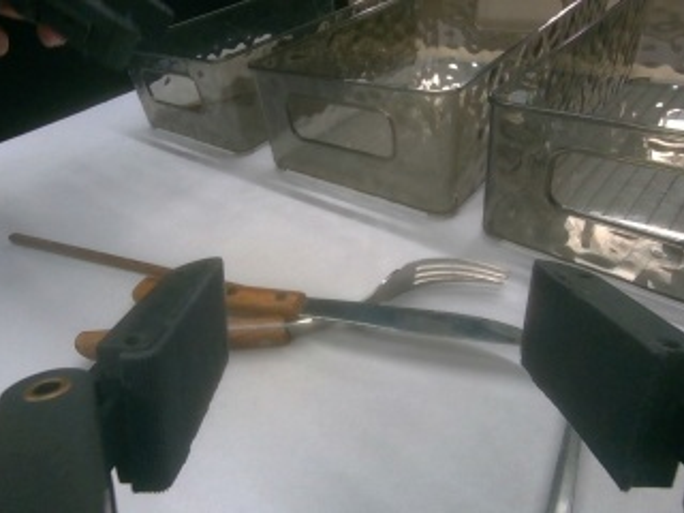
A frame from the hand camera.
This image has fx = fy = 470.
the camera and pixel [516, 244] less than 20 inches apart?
Yes.
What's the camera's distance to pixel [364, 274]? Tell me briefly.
Its depth is about 9.8 inches.
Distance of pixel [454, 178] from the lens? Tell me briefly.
About 10.3 inches from the camera.
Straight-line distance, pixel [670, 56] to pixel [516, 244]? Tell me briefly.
Around 9.9 inches.
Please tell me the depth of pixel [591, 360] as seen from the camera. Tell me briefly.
Close to 3.2 inches.
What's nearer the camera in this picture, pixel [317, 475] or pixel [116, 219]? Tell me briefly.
Pixel [317, 475] is nearer.
